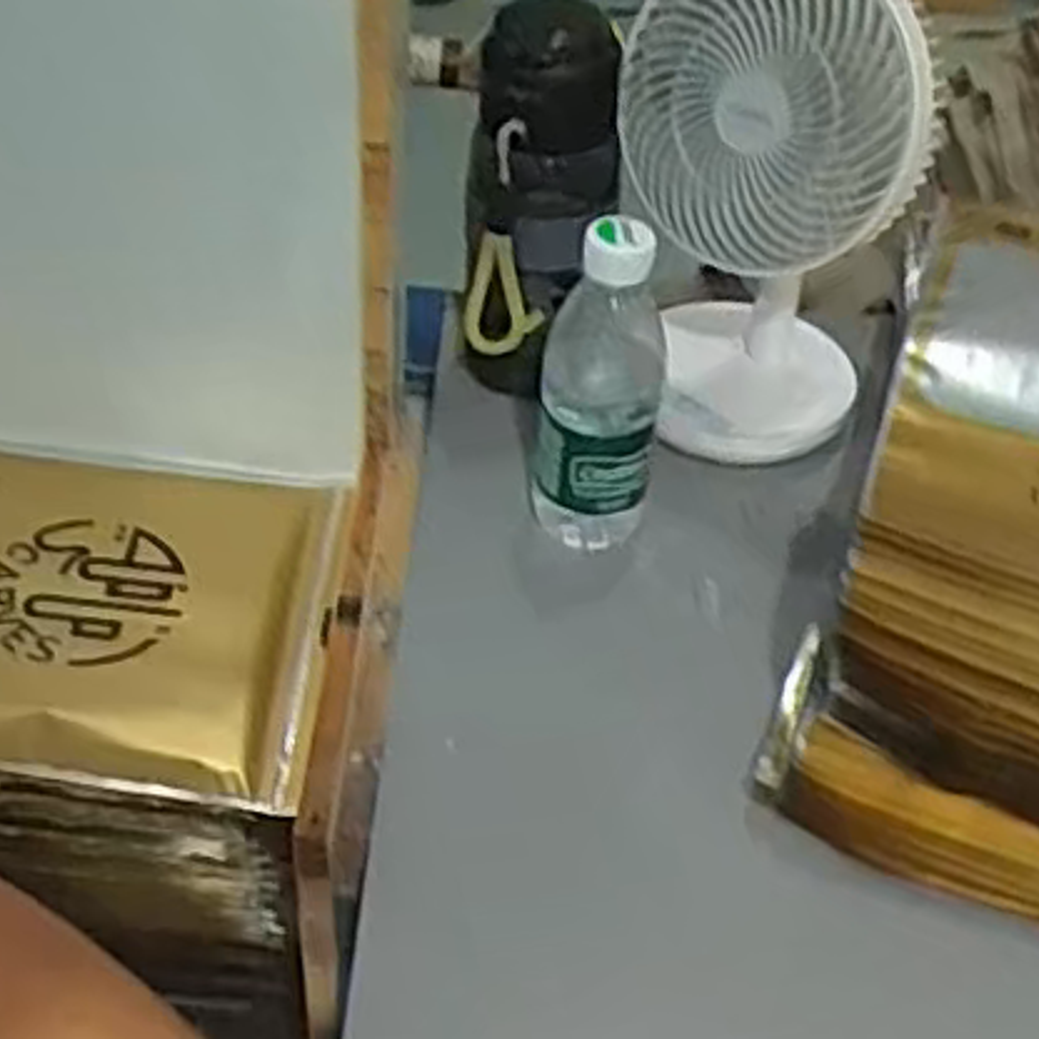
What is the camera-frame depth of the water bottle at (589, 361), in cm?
71.1
